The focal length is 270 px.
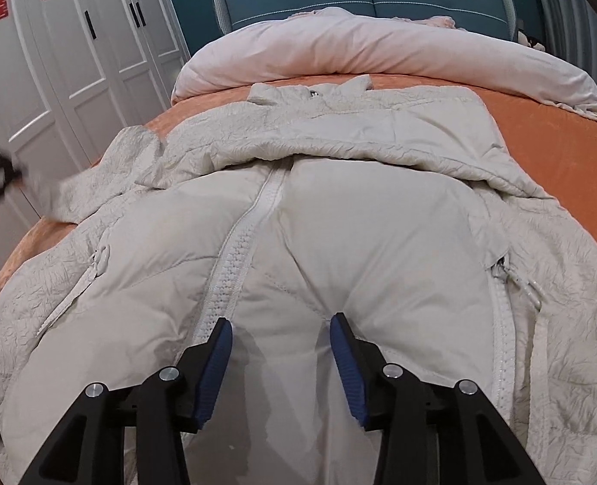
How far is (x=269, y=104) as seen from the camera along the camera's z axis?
1.271 feet

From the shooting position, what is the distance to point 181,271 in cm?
15.5

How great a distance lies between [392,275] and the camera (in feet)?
0.384

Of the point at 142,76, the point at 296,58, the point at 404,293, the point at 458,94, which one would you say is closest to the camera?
the point at 404,293

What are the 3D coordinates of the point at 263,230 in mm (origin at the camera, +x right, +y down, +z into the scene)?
(-22, -8, 165)

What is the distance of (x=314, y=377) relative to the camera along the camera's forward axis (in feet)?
0.338

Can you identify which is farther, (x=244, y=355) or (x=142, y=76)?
(x=142, y=76)

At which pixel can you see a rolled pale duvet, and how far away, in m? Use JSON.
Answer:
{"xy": [366, 56], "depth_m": 0.572}

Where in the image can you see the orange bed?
[560, 120]

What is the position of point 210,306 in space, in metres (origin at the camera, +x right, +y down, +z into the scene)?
(-0.048, 0.035, 0.136)

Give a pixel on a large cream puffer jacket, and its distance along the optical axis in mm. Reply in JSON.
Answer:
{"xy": [323, 232], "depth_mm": 144}

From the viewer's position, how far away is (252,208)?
183 millimetres

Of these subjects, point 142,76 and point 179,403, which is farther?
point 142,76

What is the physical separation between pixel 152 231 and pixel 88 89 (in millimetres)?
1447

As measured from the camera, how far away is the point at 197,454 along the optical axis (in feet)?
0.261

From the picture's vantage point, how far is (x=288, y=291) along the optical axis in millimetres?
134

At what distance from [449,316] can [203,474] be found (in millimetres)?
126

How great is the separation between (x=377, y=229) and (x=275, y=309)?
6.7 cm

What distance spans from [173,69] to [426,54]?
175.2 centimetres

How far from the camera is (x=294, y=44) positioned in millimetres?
624
